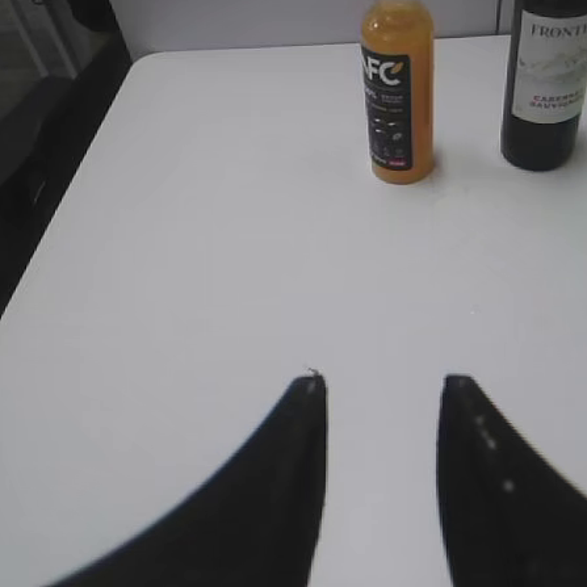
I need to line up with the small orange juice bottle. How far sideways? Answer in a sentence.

Laterally, the small orange juice bottle lies away from the gripper tips by 0.015 metres to the right.

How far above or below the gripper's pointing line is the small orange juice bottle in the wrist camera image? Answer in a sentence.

From the hand camera's perspective, the small orange juice bottle is offset from the gripper centerline by 0.067 metres up.

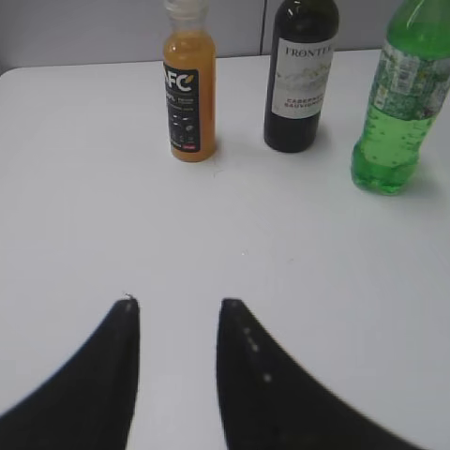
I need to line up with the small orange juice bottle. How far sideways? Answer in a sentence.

Laterally, the small orange juice bottle lies away from the gripper tips by 0.015 metres to the right.

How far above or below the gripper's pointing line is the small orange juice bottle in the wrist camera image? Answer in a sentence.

From the hand camera's perspective, the small orange juice bottle is offset from the gripper centerline by 0.064 metres up.

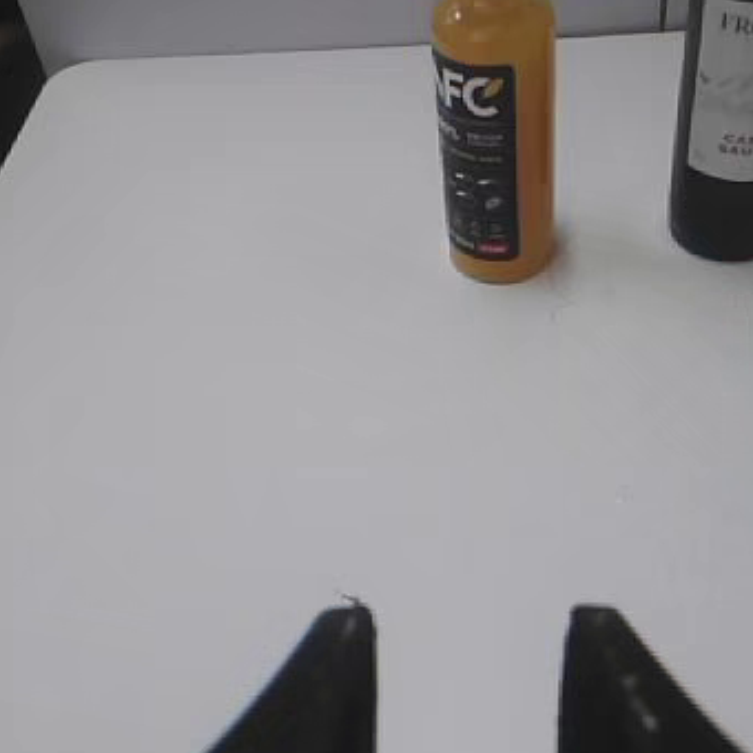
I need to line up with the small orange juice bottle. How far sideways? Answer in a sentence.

Laterally, the small orange juice bottle lies away from the gripper tips by 0.015 metres to the right.

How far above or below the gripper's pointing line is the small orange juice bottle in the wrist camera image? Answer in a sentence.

From the hand camera's perspective, the small orange juice bottle is offset from the gripper centerline by 0.062 metres up.

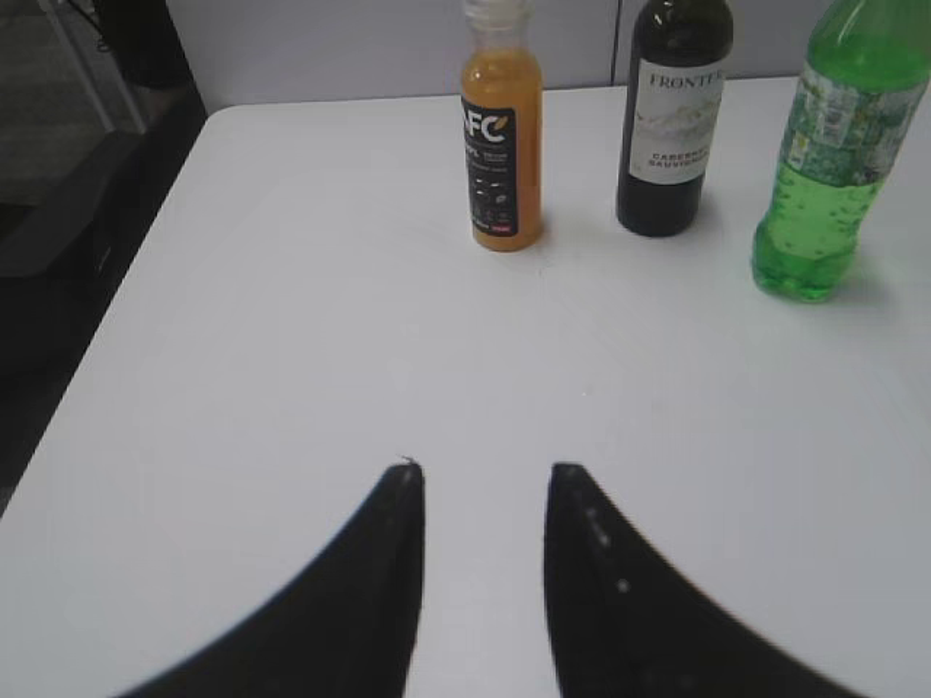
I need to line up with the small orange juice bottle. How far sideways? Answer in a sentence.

Laterally, the small orange juice bottle lies away from the gripper tips by 0.015 metres to the right.

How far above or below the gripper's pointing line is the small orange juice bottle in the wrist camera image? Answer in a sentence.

From the hand camera's perspective, the small orange juice bottle is offset from the gripper centerline by 0.062 metres up.

